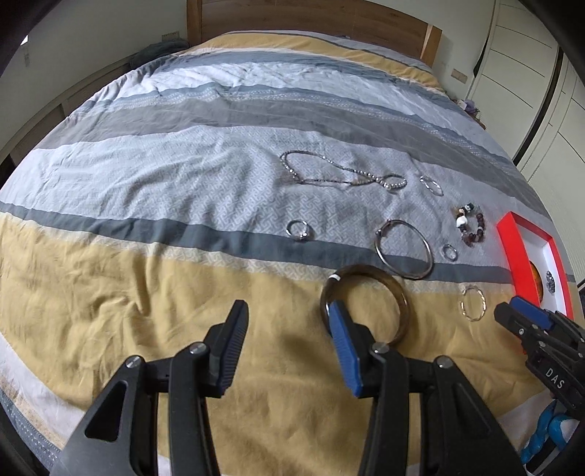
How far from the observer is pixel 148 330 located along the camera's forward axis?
0.134 meters

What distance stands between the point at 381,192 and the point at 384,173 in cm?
3.9

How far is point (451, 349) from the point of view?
14.6cm

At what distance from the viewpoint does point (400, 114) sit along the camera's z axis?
1.380 ft

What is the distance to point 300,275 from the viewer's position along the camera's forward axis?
17.3cm

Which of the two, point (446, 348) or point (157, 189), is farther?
point (157, 189)

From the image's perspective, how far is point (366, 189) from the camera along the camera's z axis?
0.241 meters

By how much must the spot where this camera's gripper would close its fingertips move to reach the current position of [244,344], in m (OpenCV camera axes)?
(-0.030, 0.031, 0.008)

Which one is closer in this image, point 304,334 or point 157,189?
point 304,334

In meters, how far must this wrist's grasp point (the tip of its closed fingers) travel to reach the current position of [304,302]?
0.032

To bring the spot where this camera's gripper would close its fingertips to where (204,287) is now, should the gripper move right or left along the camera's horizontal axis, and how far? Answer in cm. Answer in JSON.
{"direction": "left", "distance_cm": 6.4}

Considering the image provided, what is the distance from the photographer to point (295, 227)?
0.644 feet

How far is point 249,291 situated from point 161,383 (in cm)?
10.3

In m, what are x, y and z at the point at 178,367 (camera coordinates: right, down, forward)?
(-0.039, 0.042, 0.063)

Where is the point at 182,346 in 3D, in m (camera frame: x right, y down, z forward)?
(-0.074, 0.069, 0.132)

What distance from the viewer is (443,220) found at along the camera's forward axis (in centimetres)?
23.0

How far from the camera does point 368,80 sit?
0.606m

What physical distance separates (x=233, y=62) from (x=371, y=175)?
76.8 cm

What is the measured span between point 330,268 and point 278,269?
0.136 ft

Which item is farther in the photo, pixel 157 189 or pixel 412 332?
pixel 157 189

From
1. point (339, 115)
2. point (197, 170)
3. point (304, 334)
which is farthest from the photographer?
point (339, 115)

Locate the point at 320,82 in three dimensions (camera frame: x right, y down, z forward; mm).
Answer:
(84, -447, 493)

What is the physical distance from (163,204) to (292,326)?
0.169 m

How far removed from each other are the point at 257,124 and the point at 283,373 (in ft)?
1.029

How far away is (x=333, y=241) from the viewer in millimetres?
193

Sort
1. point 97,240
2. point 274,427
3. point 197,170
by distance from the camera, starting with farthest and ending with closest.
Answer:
point 197,170 → point 97,240 → point 274,427

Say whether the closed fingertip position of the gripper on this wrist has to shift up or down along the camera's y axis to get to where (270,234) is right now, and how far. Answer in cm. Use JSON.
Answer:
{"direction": "up", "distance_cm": 4.5}
